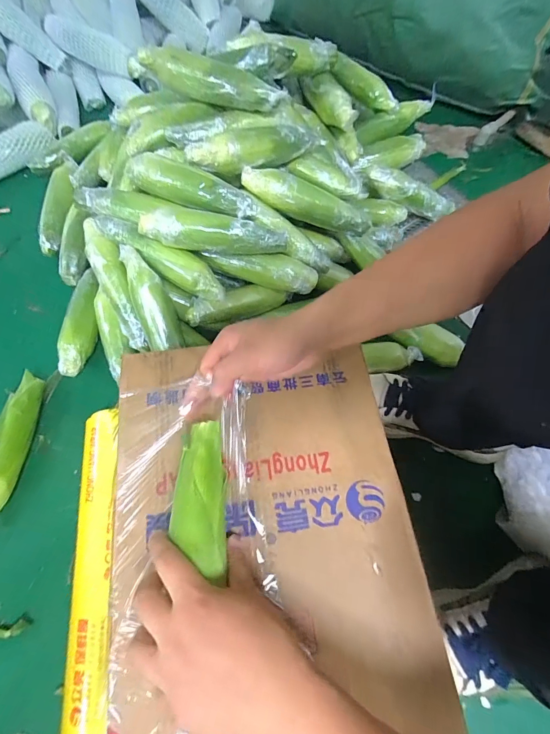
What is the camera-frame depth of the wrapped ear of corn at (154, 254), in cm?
55.8
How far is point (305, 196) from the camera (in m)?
0.573
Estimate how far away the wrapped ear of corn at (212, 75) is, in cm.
54.6
